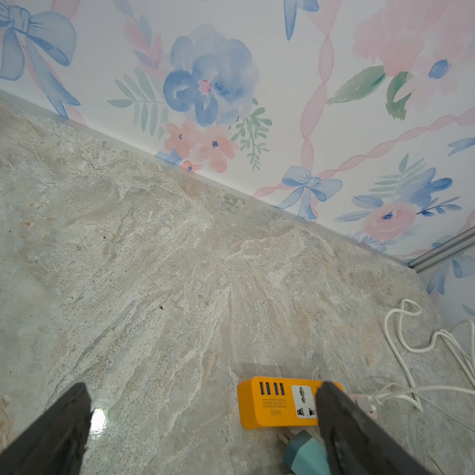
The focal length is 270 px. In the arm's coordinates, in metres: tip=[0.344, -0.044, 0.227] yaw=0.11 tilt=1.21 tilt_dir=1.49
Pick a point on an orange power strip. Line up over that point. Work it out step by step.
Orange power strip: at (278, 401)
Going straight down, the gripper lands at: (99, 446)
Offset right in the image ≈ 0.191 m
Offset up in the image ≈ 0.045 m
Image right, in the arm's axes = (cos(yaw), sin(yaw)) = (cos(0.11), sin(0.11)) = (0.994, 0.110)
Image up, in the arm's axes = (-sin(yaw), cos(yaw)) = (-0.110, 0.994)
Move = offset right · image right + offset up · image up = 0.191 · (0.994, 0.110) + 0.045 · (-0.110, 0.994) = (0.185, 0.066) m
Target = tip + move = (0.344, -0.044) + (0.185, 0.066) = (0.529, 0.022) m
Distance to move = √(0.185² + 0.066²) = 0.196 m
Lined up to begin with (within 0.02 m)? 0.196 ≥ 0.02, so no
